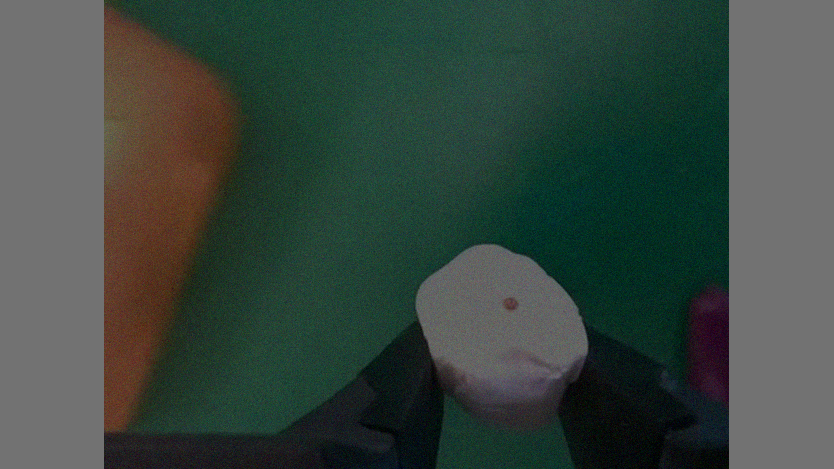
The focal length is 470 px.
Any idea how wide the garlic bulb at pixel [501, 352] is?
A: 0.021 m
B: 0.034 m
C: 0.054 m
B
